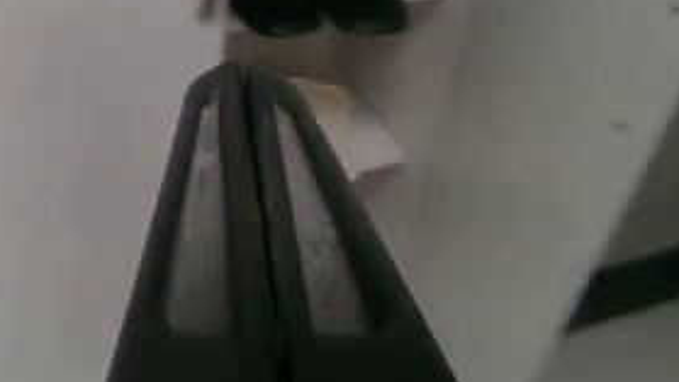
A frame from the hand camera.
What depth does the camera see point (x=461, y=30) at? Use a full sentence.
The camera is separated from point (x=461, y=30) by 27.8 inches.
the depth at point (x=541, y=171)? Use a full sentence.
The camera is separated from point (x=541, y=171) by 27.4 inches.
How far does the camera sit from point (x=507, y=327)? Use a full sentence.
Along the camera's viewing axis, point (x=507, y=327) is 31.6 inches out.
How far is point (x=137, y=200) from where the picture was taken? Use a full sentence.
Point (x=137, y=200) is at a depth of 24.0 inches.
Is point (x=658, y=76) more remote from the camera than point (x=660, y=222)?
No
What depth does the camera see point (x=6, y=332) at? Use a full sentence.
The camera depth at point (x=6, y=332) is 25.4 inches.
